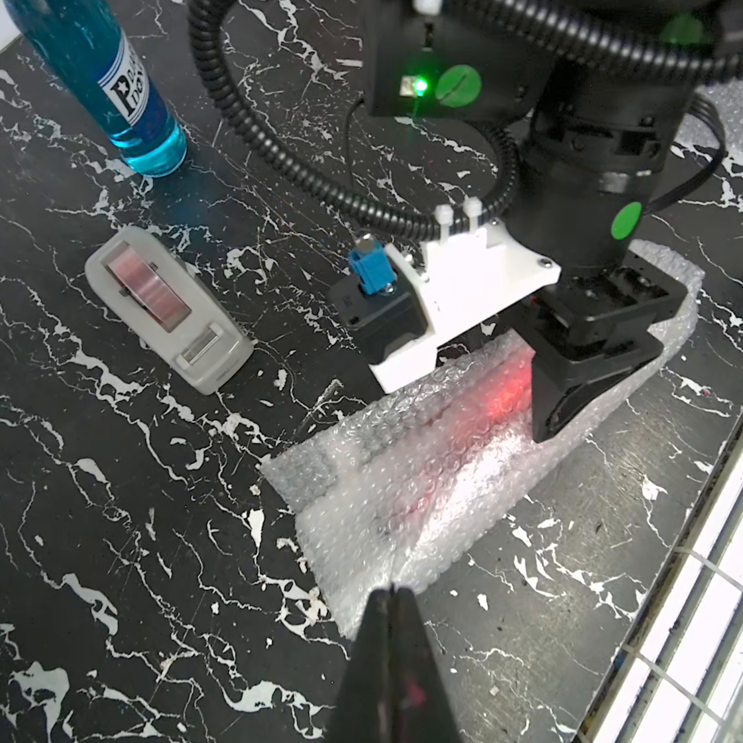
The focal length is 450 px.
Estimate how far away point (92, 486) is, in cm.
32.2
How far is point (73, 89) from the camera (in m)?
0.300
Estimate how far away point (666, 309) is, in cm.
19.5
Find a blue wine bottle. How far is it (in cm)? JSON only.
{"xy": [56, 4], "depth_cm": 25.7}
